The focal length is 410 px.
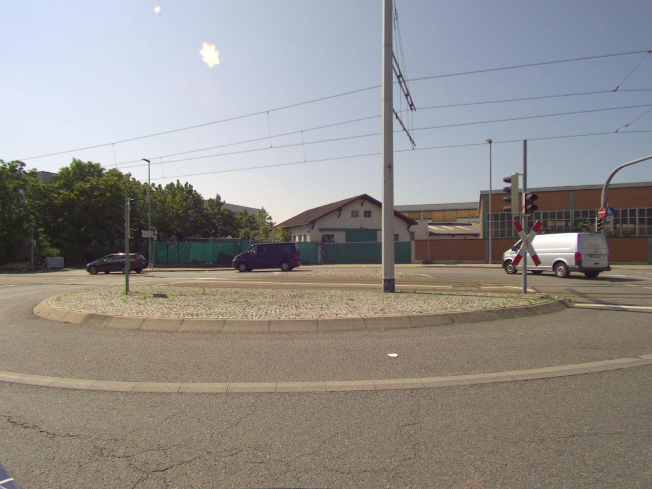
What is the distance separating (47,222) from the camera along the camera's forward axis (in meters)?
43.5

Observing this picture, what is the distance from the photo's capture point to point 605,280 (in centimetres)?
1716

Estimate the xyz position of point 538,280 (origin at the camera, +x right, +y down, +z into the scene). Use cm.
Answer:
(885, 145, 1777)

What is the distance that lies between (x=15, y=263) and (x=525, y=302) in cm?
4647

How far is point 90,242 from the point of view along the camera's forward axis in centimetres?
4507

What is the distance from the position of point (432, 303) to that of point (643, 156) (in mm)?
23661

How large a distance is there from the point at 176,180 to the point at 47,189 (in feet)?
68.0

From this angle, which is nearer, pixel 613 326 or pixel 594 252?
pixel 613 326

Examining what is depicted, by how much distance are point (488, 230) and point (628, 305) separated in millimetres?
25351

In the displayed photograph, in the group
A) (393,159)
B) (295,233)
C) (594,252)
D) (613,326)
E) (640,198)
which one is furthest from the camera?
(295,233)

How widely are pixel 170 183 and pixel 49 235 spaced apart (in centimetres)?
2121

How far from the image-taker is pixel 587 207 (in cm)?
3203

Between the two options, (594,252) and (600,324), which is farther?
(594,252)

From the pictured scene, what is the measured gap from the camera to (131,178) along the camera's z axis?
174 ft

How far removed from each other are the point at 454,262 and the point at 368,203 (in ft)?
56.6

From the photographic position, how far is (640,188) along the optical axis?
31001 mm

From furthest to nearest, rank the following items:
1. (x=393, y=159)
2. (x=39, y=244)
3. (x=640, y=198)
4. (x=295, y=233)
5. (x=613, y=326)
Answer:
(x=295, y=233)
(x=39, y=244)
(x=640, y=198)
(x=393, y=159)
(x=613, y=326)

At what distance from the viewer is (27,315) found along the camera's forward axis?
837 cm

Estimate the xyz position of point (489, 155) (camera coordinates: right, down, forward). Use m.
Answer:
(12.31, -6.55, 31.84)

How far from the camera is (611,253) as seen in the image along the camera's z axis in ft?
59.4

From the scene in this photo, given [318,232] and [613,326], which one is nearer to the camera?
[613,326]

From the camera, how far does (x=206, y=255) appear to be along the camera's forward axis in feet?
112

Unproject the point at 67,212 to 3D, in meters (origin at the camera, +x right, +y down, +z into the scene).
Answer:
(-28.67, -3.48, 43.02)
